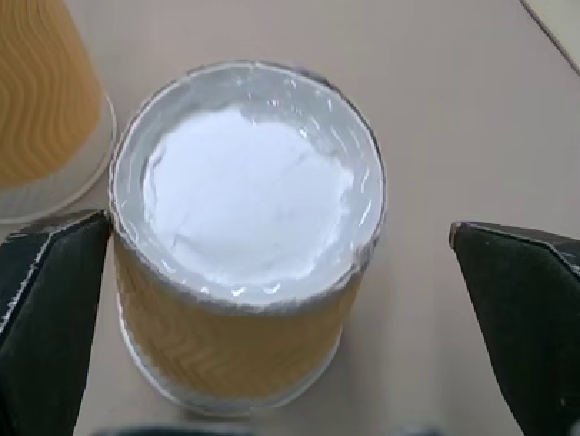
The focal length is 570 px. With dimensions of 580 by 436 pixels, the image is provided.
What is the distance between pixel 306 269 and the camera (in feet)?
0.320

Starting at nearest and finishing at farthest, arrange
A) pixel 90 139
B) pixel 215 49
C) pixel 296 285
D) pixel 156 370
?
1. pixel 296 285
2. pixel 156 370
3. pixel 90 139
4. pixel 215 49

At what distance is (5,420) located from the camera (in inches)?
2.34

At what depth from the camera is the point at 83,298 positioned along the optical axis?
0.291ft

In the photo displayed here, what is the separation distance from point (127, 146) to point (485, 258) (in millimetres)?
65

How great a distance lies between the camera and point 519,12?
0.850 feet

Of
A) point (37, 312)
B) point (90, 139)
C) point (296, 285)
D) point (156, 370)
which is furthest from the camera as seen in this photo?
point (90, 139)

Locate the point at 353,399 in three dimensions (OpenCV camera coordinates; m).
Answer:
(0.018, 0.053, 0.167)

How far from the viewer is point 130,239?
0.095 m

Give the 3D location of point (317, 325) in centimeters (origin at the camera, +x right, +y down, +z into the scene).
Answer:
(0.5, 2.0, 10.9)

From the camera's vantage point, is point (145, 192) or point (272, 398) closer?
point (145, 192)

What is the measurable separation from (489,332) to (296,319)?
0.032m

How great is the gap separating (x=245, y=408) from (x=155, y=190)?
0.072 meters

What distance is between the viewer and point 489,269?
0.312 ft

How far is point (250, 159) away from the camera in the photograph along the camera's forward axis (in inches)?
4.16

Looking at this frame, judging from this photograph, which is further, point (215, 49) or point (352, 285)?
point (215, 49)

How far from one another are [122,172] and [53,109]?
0.235 feet

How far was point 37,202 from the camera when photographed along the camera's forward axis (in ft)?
0.591

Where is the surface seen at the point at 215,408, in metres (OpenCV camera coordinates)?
(-0.019, 0.048, 0.144)

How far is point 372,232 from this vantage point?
0.102 metres

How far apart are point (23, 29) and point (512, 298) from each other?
12.3 centimetres

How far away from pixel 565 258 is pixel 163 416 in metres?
0.120

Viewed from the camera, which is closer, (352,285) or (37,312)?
(37,312)
